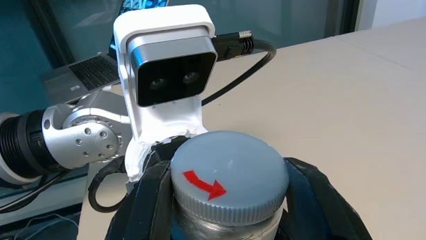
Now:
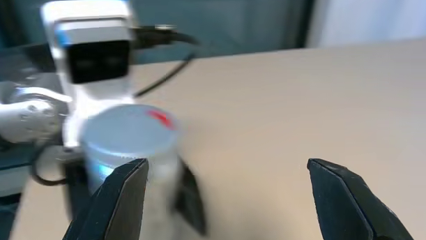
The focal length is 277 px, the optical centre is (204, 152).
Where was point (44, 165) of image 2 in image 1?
[101, 186]
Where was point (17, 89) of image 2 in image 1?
[74, 112]
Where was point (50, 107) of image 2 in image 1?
[107, 128]
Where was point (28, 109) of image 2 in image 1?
[84, 133]
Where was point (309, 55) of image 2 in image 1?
[367, 39]
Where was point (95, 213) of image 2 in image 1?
on the gripper
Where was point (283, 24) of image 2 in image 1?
[327, 9]
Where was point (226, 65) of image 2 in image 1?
[273, 62]
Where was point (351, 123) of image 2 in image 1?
out of view
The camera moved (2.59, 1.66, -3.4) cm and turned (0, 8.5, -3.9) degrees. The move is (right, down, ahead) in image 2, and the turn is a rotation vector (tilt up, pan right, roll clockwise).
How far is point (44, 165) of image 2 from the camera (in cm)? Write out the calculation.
Same point in image 1: (101, 186)
Lens distortion: small
Without the rotation = (101, 186) rotated by (0, -8.5, 3.9) degrees = (49, 179)
Shift in y = 179 - 165 = 14 px
Pixels from centre = 179 - 152 = 27 px
Depth = (focal length * move down - pixels from centre * move ahead) / shift = (277 * 1.66 - 27 * (-3.4)) / 14 = (459.82 - (-91.8)) / 14 = 551.62 / 14 = 39.4 cm
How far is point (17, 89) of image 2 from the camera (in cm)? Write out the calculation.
Same point in image 1: (74, 112)
Lens distortion: small
Without the rotation = (74, 112) rotated by (0, -8.5, 3.9) degrees = (23, 98)
Shift in y = 98 - 89 = 9 px, too small to triangulate
Depth ~ 25.5 cm
